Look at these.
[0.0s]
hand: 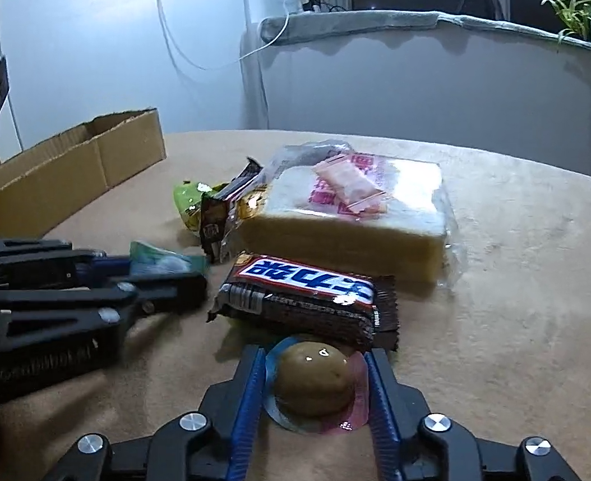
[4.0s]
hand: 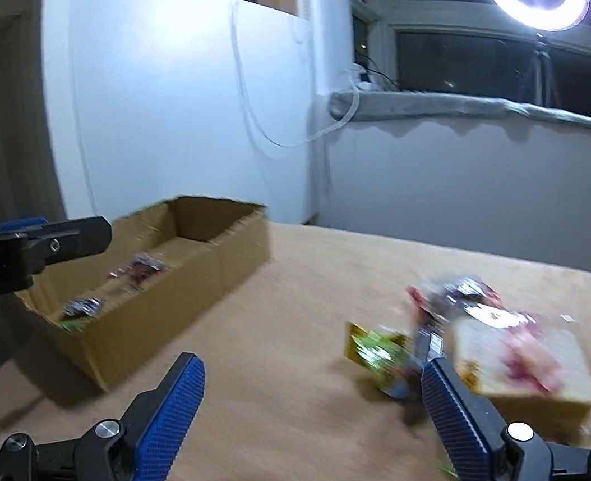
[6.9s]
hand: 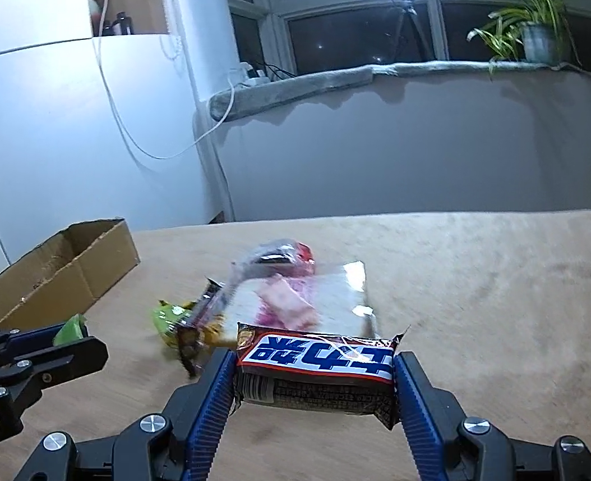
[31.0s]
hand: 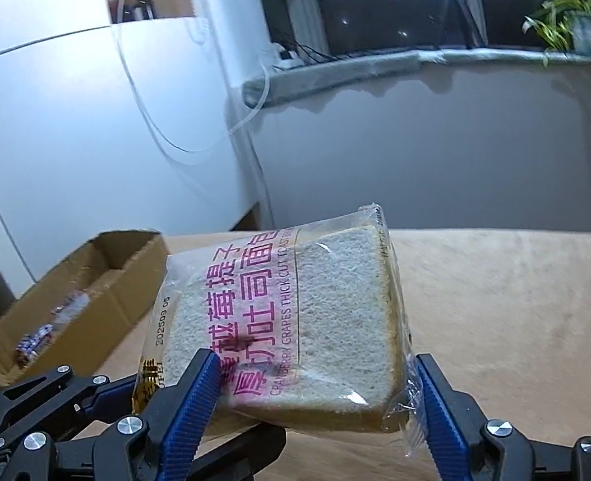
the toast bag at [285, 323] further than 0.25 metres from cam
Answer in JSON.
{"answer": false}
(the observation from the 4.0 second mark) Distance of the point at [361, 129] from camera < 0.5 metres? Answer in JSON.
{"answer": false}
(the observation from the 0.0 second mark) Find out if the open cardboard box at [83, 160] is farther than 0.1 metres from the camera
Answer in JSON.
{"answer": true}
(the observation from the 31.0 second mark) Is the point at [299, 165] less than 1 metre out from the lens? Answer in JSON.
{"answer": true}
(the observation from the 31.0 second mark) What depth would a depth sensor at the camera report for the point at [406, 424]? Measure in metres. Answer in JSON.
{"answer_m": 0.091}
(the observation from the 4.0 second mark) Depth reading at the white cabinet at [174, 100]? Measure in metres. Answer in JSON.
{"answer_m": 0.453}
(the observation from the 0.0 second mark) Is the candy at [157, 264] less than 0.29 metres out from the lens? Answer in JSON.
{"answer": true}
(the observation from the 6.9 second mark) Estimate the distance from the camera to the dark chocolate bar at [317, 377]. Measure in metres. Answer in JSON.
{"answer_m": 0.102}
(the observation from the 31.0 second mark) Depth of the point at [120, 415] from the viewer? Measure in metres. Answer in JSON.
{"answer_m": 0.127}
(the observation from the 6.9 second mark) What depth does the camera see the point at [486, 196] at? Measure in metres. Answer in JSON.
{"answer_m": 0.737}
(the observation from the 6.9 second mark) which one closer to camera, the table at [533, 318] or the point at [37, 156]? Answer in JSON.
{"answer": "table at [533, 318]"}
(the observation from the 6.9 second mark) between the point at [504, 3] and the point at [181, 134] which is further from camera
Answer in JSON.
{"answer": "point at [504, 3]"}
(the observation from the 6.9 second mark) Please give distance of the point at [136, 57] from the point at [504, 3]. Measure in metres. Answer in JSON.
{"answer_m": 1.428}
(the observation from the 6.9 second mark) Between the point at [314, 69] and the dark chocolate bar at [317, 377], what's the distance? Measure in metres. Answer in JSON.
{"answer_m": 1.593}
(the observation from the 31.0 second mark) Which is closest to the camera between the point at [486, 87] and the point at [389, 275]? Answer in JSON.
{"answer": "point at [389, 275]"}
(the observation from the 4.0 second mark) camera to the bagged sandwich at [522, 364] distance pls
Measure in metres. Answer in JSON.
{"answer_m": 0.165}
